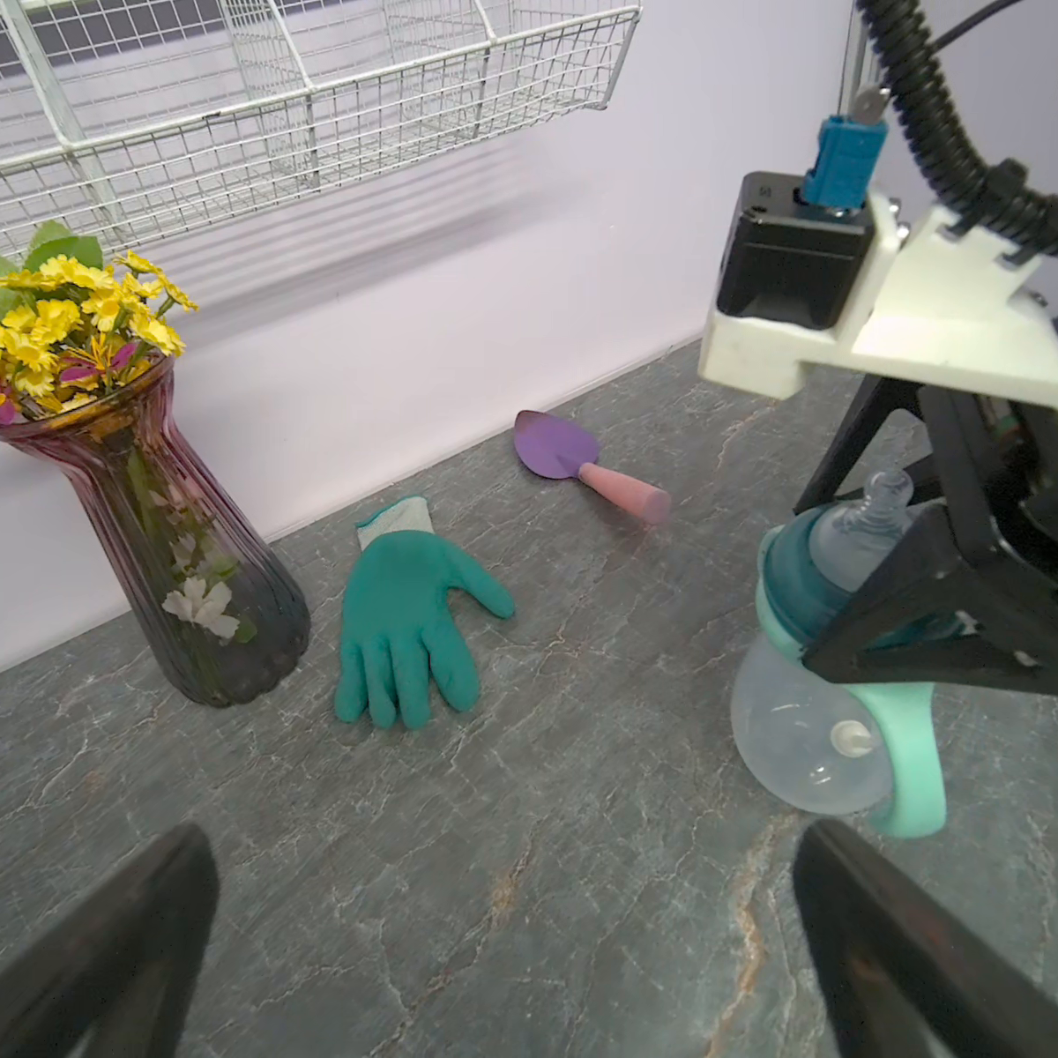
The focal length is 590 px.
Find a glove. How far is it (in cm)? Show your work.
Location: (405, 648)
Opposite edges: (376, 726), (453, 544)
Size in pixels = √((453 - 376)² + (726 - 544)²) = 198 px
Actual size ≈ 13.8 cm
Distance = focal length · actual size / size in pixels = 590 · 13.8 / 198 = 41.1 cm
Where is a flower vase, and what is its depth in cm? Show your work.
Location: (216, 600)
Opposite edges: (83, 405), (249, 699)
Size in pixels = √((249 - 83)² + (699 - 405)²) = 338 px
Actual size ≈ 20.5 cm
Distance = focal length · actual size / size in pixels = 590 · 20.5 / 338 = 35.8 cm
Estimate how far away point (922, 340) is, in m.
0.149
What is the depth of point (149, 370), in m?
0.305
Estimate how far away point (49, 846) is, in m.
0.358
